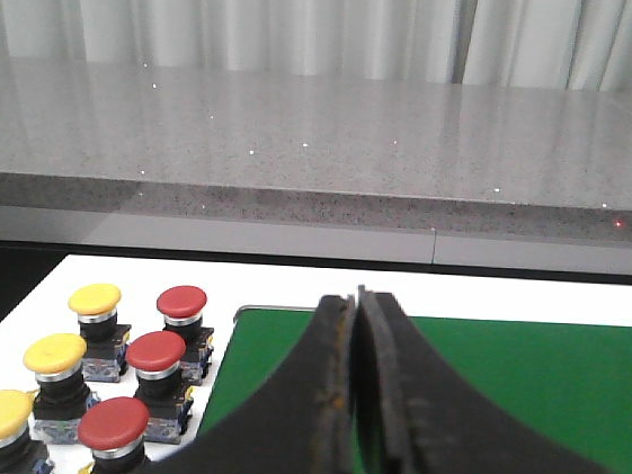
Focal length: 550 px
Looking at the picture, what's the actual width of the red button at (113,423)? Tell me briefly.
3.7 centimetres wide.
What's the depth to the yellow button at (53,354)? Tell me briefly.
37.0 centimetres from the camera.
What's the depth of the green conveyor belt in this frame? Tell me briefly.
It's about 36.9 centimetres away.
